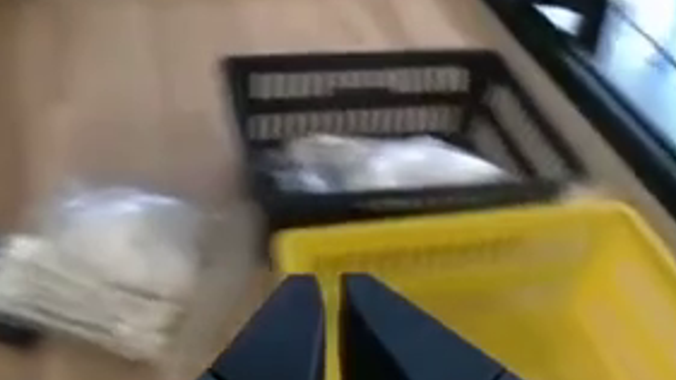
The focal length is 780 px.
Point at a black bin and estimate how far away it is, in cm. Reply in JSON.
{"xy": [446, 95], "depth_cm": 43.1}
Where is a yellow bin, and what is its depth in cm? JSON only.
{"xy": [552, 282], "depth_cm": 33.7}
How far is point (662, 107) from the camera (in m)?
2.063
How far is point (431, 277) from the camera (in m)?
0.319
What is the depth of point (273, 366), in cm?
7.5
